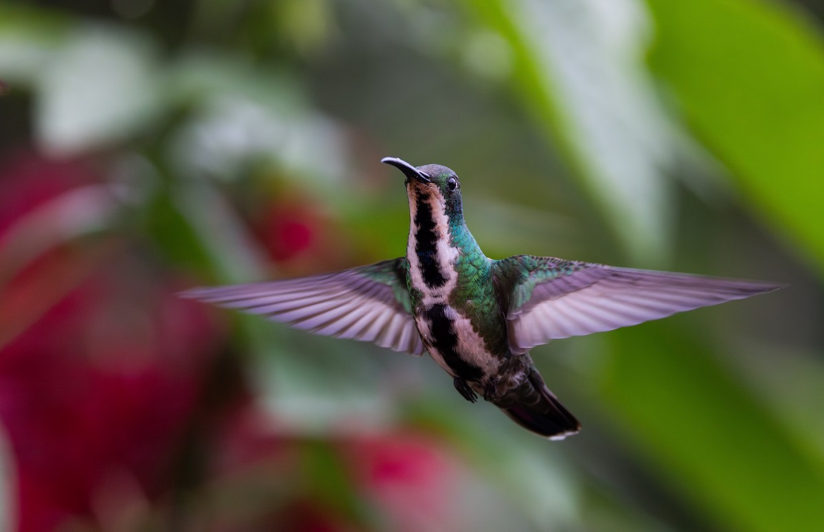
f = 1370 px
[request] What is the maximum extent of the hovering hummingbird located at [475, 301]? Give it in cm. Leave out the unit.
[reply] 13.8
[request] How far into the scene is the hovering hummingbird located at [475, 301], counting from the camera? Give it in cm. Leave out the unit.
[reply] 32.0
